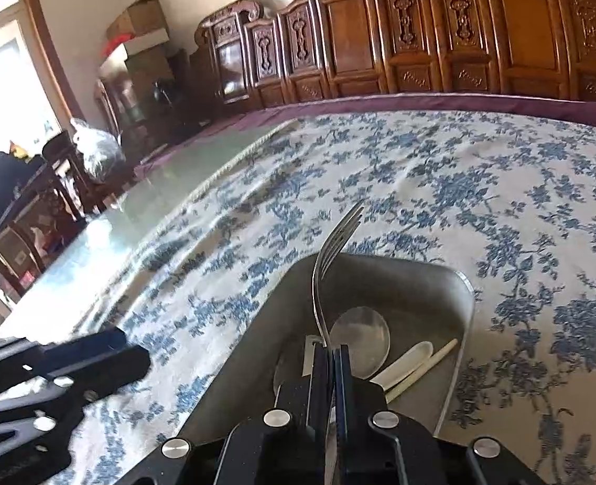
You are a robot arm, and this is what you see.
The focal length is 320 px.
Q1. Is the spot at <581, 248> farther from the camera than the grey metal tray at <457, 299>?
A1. Yes.

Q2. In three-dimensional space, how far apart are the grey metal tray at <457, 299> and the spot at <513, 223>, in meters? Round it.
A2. Roughly 0.15 m.

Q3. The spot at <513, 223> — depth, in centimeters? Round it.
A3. Roughly 26 cm.

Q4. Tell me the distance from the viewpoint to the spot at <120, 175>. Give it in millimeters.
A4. Roughly 1595 mm.

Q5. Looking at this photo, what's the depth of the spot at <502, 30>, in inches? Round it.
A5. Roughly 31 in.

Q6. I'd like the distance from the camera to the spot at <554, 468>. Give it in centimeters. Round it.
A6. Roughly 10 cm.

